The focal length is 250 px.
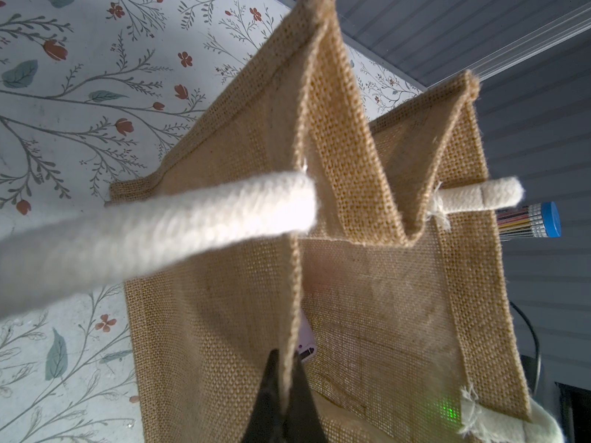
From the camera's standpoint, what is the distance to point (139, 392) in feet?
0.706

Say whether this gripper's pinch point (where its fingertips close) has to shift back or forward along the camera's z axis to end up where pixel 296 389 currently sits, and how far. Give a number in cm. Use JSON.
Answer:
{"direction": "back", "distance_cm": 2.2}

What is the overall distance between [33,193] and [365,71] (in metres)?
0.550

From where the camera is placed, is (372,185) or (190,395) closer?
(372,185)

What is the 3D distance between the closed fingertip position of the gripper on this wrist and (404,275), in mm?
125

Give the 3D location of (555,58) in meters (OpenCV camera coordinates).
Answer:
(0.552, -0.326, 0.561)

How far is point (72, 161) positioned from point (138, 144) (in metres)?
0.056

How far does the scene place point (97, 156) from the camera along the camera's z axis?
217 mm

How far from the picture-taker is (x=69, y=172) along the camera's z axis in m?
0.203

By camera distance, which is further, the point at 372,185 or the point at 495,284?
the point at 495,284

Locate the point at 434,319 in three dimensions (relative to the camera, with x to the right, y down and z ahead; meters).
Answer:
(0.094, 0.062, 0.175)

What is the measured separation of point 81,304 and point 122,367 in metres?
0.064

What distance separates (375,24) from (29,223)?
2.022 ft

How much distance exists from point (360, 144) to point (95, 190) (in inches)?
9.52

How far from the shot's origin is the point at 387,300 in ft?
0.646

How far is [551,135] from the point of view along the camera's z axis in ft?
1.936

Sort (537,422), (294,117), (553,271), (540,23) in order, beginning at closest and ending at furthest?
(294,117) → (537,422) → (540,23) → (553,271)

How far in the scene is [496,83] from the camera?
63.4cm

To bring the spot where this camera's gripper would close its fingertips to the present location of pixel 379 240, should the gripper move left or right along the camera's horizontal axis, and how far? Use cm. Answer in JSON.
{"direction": "right", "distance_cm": 3.7}

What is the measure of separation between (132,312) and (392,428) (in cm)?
23.4

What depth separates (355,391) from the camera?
21.7 centimetres

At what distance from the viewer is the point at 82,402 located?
19.2cm

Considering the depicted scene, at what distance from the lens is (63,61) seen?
0.209 metres

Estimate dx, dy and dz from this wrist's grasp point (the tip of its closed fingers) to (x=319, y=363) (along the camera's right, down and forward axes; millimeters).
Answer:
(28, 79, 147)

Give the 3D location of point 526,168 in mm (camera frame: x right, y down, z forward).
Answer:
(553, -121, 629)

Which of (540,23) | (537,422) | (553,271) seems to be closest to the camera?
(537,422)
